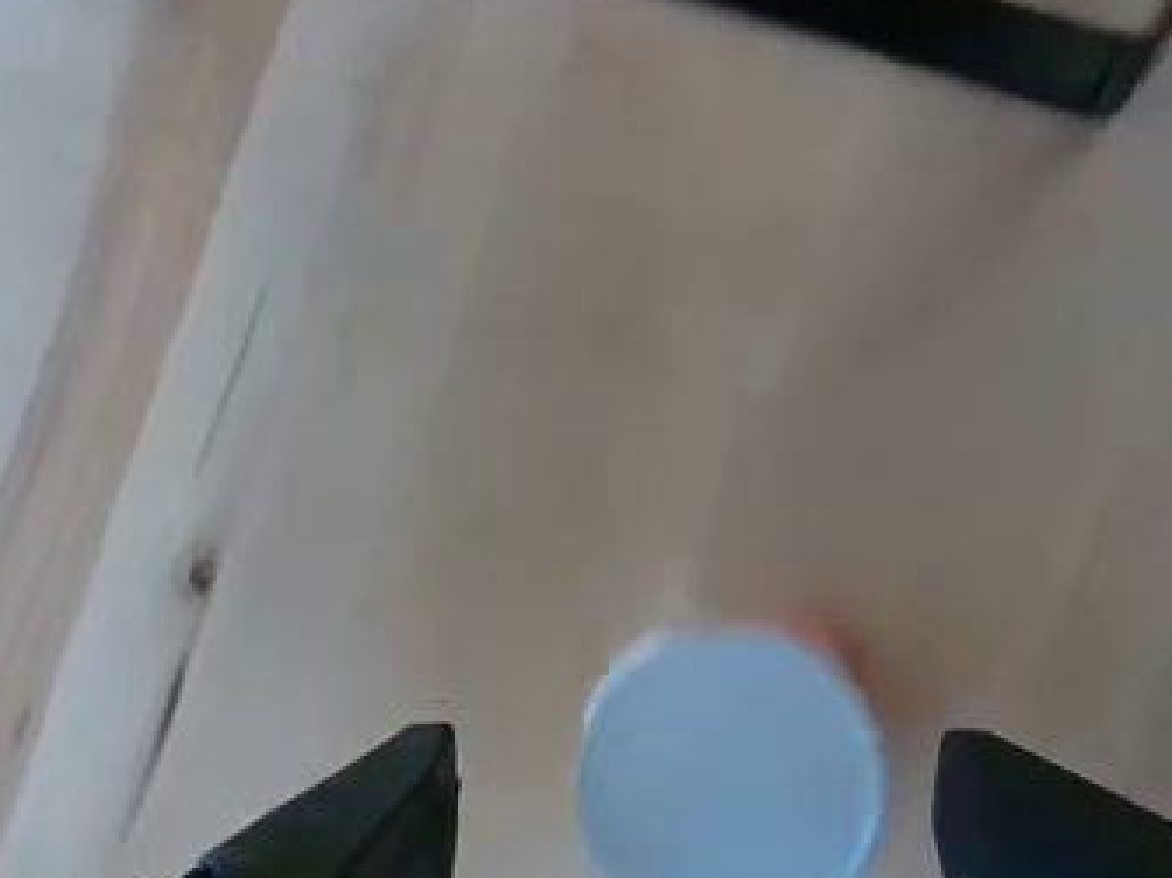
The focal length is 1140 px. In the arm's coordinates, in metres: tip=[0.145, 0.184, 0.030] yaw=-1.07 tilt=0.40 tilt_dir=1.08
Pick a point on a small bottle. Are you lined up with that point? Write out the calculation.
Small bottle: at (722, 778)
Spot straight below the gripper: (721, 785)
Error right in the image ≈ 0.002 m
Error up in the image ≈ 0.004 m
Image right, in the arm's axes = (cos(yaw), sin(yaw)) = (cos(-1.07), sin(-1.07)) = (0.480, -0.877)
Image up, in the arm's axes = (-sin(yaw), cos(yaw)) = (0.877, 0.480)
Move = error right · image right + error up · image up = 0.002 · (0.480, -0.877) + 0.004 · (0.877, 0.480) = (0.004, 0.000) m
Goal = tip + move = (0.145, 0.184) + (0.004, 0.000) = (0.149, 0.184) m
Distance to move = √(0.004² + 0.000²) = 0.004 m
Lined up (within 0.02 m)? 0.004 < 0.02, so yes
